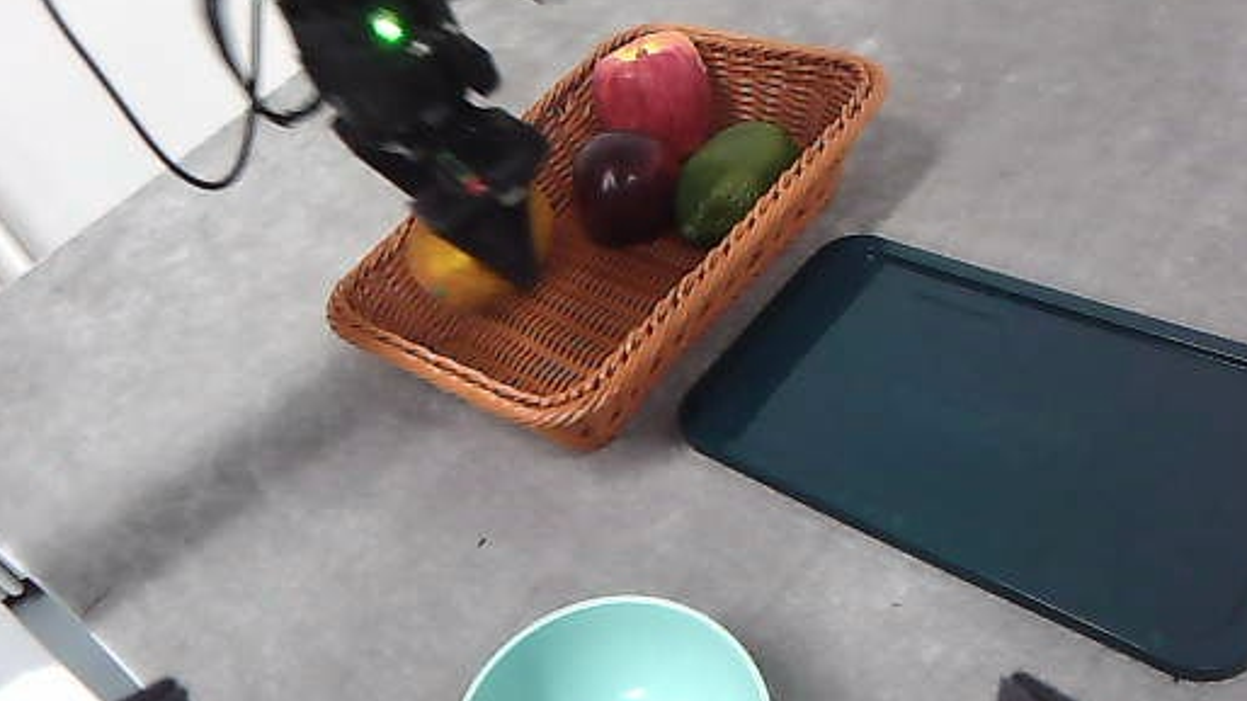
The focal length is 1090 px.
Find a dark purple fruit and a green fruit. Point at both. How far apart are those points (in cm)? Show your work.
Dark purple fruit: pixel (622, 185), depth ~ 58.9 cm
Green fruit: pixel (736, 175), depth ~ 56.7 cm
Difference across the image ~ 5.8 cm
Depth difference = 58.9 - 56.7 = 2.2 cm
Total distance = sqrt(difference across the image**2 + depth difference**2) = sqrt(5.8**2 + 2.2**2) = 6.2 cm
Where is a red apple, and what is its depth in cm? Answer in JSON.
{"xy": [651, 88], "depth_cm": 61.3}
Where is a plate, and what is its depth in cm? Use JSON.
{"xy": [1034, 442], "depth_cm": 48.2}
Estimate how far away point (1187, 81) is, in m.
0.612
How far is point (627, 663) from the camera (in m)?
0.438
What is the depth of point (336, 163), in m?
0.788
